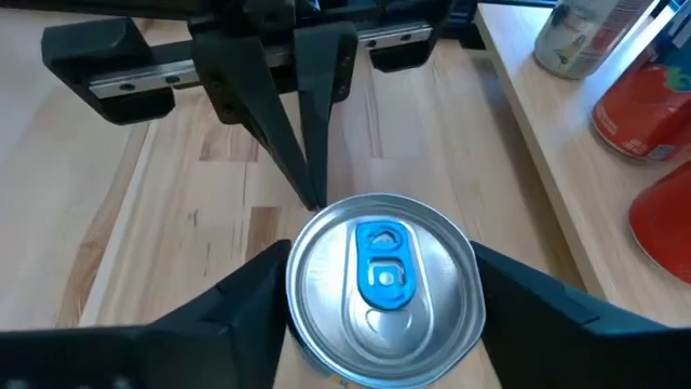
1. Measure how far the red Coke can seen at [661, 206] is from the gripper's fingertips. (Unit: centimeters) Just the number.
18.3
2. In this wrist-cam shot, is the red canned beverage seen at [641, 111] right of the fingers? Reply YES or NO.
YES
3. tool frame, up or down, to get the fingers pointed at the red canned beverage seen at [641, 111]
up
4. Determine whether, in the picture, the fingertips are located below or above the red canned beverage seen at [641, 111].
below
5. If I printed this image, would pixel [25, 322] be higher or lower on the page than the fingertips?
lower
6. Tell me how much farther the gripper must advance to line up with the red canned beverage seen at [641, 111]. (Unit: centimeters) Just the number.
13.4
